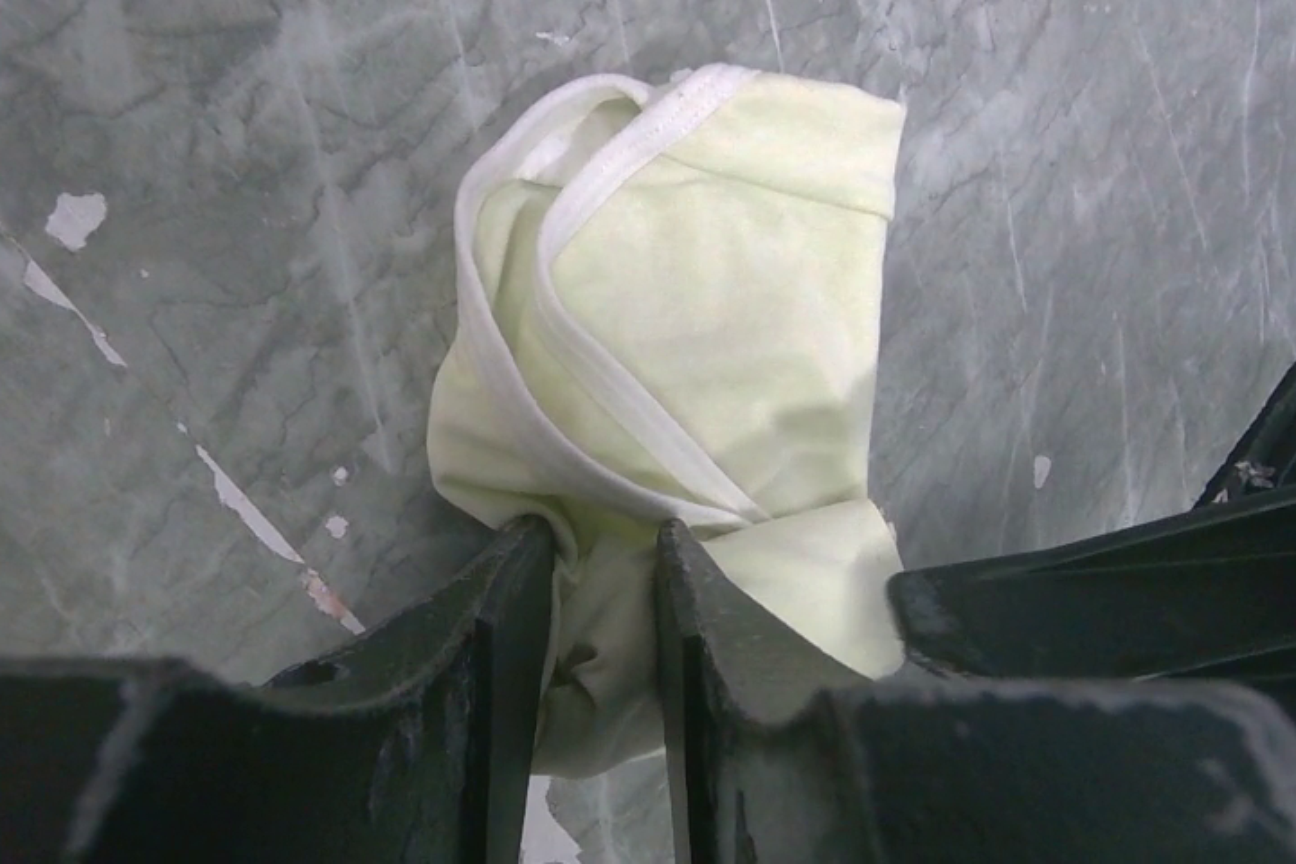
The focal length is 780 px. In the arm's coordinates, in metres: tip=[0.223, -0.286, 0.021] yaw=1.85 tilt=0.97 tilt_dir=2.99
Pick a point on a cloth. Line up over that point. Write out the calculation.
Cloth: at (654, 387)
Where the gripper would land: (601, 527)
Error right in the image: about 0.013 m
Error up in the image: about 0.027 m
Image right, in the arm's axes = (cos(yaw), sin(yaw)) = (cos(1.85), sin(1.85)) = (-0.276, 0.961)
Image up, in the arm's axes = (-sin(yaw), cos(yaw)) = (-0.961, -0.276)
Move = error right * image right + error up * image up = 0.013 * (-0.276, 0.961) + 0.027 * (-0.961, -0.276) = (-0.030, 0.005) m
New position = tip + move = (0.223, -0.286) + (-0.030, 0.005) = (0.193, -0.281) m
Distance to move = sqrt((-0.030)^2 + 0.005^2) = 0.030 m
Lined up already (within 0.02 m)? 0.030 >= 0.02, so no
